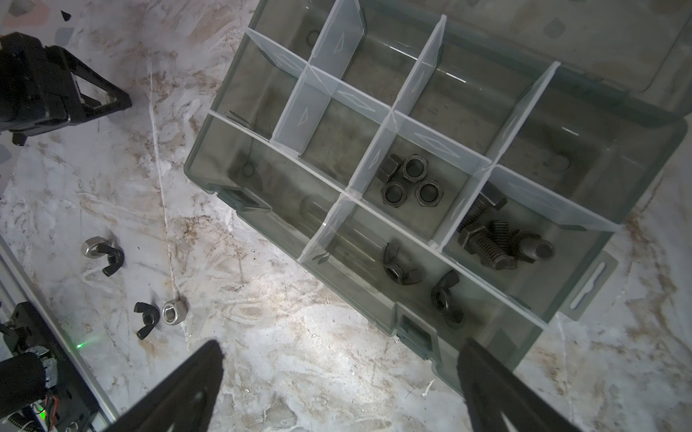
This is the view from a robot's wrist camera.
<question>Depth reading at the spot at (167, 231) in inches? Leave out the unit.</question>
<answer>12</answer>
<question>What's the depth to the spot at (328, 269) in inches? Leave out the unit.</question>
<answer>8</answer>
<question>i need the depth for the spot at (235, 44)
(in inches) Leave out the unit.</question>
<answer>11</answer>
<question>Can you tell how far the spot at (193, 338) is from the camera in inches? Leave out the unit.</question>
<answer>11</answer>
